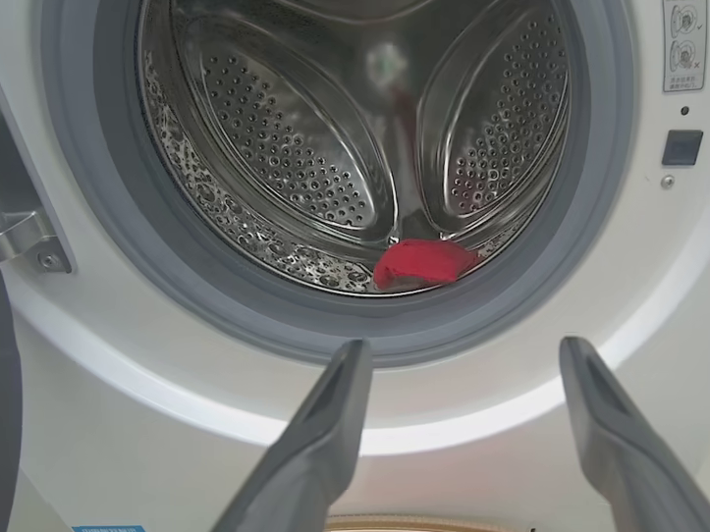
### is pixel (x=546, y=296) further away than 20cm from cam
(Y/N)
Y

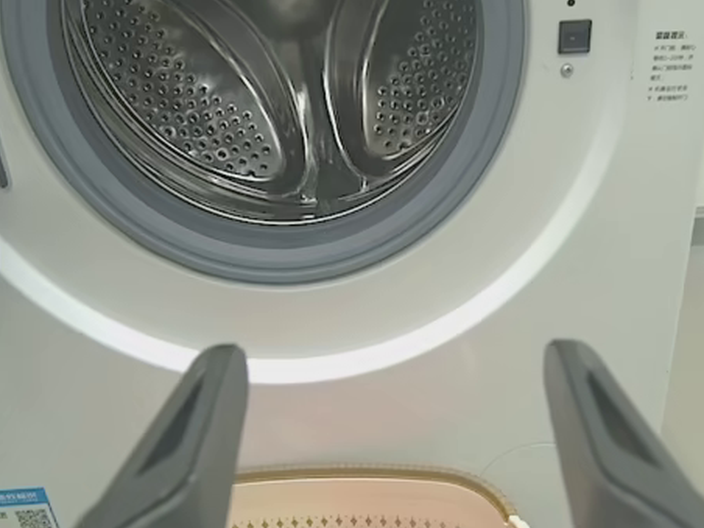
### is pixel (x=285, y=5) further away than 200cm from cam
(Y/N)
N

